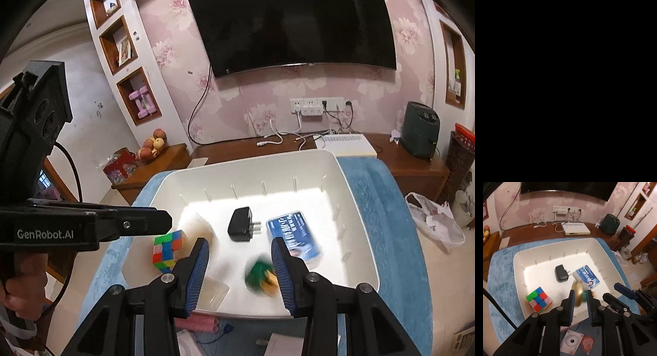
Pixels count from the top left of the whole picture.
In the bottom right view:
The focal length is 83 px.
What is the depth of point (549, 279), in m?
0.26
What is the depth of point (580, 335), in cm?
19.3
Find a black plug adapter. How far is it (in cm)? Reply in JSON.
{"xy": [561, 275], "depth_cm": 25.6}
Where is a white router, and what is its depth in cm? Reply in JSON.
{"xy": [575, 228], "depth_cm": 88.2}
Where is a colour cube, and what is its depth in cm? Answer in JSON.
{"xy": [539, 300], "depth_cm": 17.0}
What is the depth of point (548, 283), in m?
0.25
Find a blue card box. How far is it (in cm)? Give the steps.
Position in the image: (588, 277)
Opposite edges: (578, 268), (594, 288)
Size in pixels = √((594 - 578)² + (288 - 268)²) = 26 px
Physical size ≈ 8.5 cm
Depth = focal length · physical size / size in pixels = 83 · 8.5 / 26 = 27.1 cm
